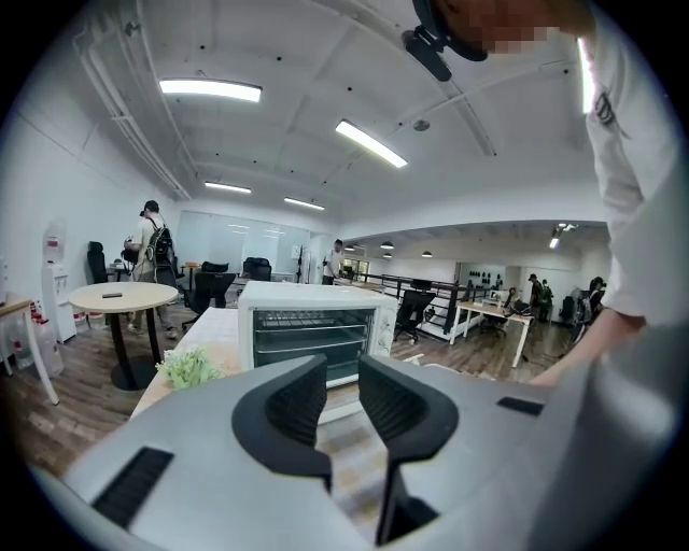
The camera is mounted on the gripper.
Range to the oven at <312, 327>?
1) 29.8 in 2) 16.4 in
2
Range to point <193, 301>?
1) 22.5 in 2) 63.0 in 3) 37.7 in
2
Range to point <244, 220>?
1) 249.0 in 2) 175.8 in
2
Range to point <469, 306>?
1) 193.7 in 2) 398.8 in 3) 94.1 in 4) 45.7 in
3
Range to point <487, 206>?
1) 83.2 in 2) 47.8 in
1
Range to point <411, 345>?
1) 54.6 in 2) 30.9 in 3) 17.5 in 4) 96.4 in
4
